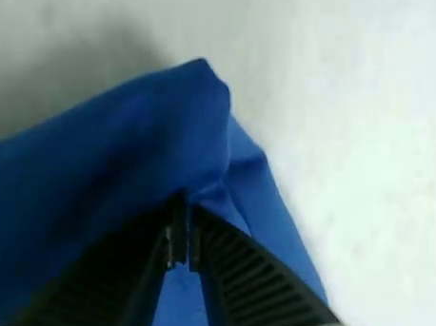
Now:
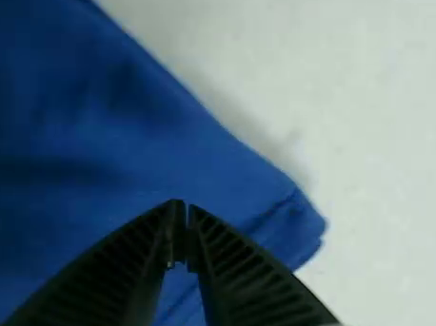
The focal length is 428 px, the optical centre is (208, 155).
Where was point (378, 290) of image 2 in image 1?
out of view
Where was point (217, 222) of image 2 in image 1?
on the gripper
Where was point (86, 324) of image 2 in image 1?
on the gripper
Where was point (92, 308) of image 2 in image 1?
on the gripper
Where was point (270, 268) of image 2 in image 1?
on the gripper
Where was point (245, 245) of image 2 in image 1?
on the gripper
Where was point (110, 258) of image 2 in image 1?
on the gripper
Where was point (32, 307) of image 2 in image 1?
on the gripper
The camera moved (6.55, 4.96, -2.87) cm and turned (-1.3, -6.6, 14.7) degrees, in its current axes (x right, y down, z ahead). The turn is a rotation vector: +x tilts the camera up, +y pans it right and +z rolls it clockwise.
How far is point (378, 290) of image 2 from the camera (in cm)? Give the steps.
In image 1: out of view, so can't triangulate
Depth by eye ≈ 20.3 cm
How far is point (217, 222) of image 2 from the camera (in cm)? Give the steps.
In image 1: it moves with the camera, so can't triangulate
Depth by eye ≈ 12.0 cm
